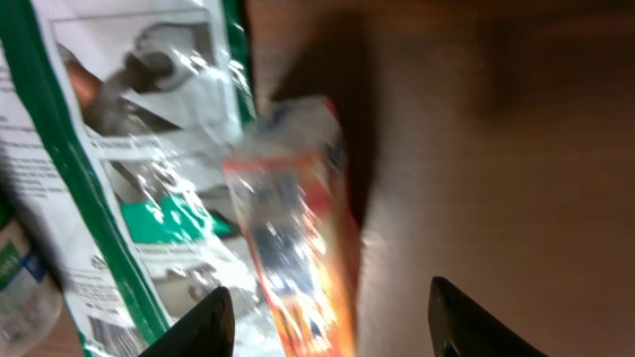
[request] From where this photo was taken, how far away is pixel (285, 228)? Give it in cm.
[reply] 9.4
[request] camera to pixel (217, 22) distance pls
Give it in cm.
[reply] 11.8
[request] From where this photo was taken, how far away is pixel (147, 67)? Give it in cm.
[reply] 12.0
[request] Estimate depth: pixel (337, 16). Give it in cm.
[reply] 11.7
